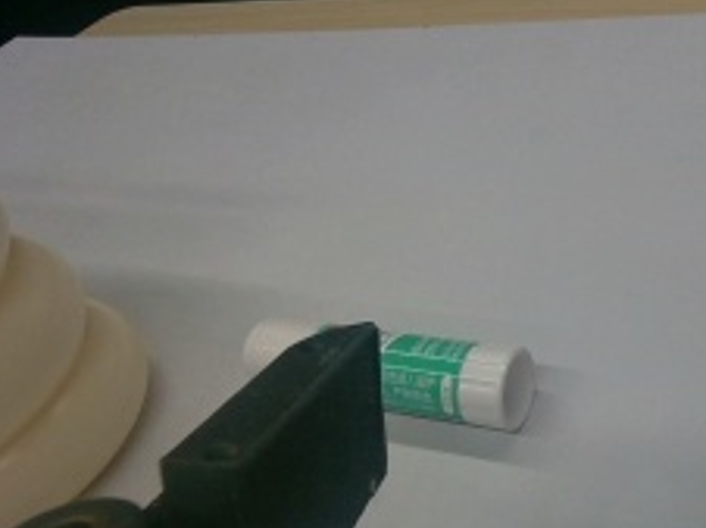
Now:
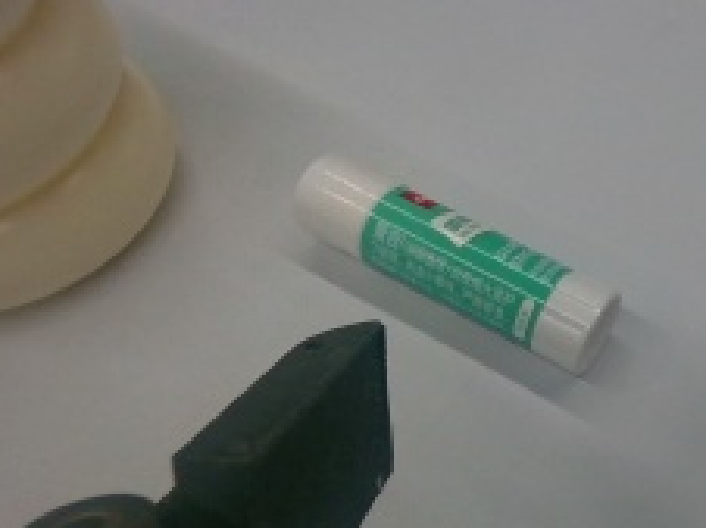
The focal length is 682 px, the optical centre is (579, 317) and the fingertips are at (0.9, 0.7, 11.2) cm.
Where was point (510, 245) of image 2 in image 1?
[423, 339]
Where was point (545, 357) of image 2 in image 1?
[478, 424]
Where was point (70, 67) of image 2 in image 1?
[39, 312]
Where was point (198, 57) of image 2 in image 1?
[155, 284]
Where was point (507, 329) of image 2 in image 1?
[438, 409]
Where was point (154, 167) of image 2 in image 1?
[131, 377]
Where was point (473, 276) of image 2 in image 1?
[397, 374]
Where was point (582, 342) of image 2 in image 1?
[499, 397]
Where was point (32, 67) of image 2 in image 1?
[8, 320]
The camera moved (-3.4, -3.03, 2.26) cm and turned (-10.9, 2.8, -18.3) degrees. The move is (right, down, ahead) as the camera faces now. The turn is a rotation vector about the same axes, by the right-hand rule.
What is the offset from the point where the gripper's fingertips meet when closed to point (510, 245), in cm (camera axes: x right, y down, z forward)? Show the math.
In image 1: (423, 339)
Lens distortion: small
Corrected for the turn = (423, 339) rotated by (10.9, -2.8, 18.3) degrees = (407, 152)
Disparity in x = 407 − 510 = -103 px
Pixels from centre = 407 − 579 = -172 px
Depth = (focal length × move right − pixels from centre × move ahead) / disparity = (682 × (-3.4) − (-172) × 2.26) / (-103) = (-2318.8 − (-388.72)) / (-103) = -1930.08 / (-103) = 18.7 cm
Right of the camera = (x − centre x) × depth / focal length = (510 − 579) × 18.7 / 682 = -1.9 cm
Down from the camera = (y − centre y) × depth / focal length = (245 − 317) × 18.7 / 682 = -2.0 cm
From the fingertips = (right, down, depth) − fingertips = (-1.9, -2.0, 18.7) − (0.9, 0.7, 11.2) = (-2.8, -2.7, 7.5) cm
Between the fingers? no
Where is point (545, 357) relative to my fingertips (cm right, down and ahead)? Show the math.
In image 1: (478, 424)
Lens distortion: small
Corrected for the turn = (478, 424) rotated by (10.9, -2.8, 18.3) degrees = (437, 253)
Disparity in x = 437 − 545 = -108 px
Pixels from centre = 437 − 579 = -142 px
Depth = (focal length × move right − pixels from centre × move ahead) / disparity = (682 × (-3.4) − (-142) × 2.26) / (-108) = (-2318.8 − (-320.92)) / (-108) = -1997.88 / (-108) = 18.5 cm
Right of the camera = (x − centre x) × depth / focal length = (545 − 579) × 18.5 / 682 = -0.9 cm
Down from the camera = (y − centre y) × depth / focal length = (357 − 317) × 18.5 / 682 = 1.1 cm
From the fingertips = (right, down, depth) − fingertips = (-0.9, 1.1, 18.5) − (0.9, 0.7, 11.2) = (-1.8, 0.4, 7.3) cm
Between the fingers? no
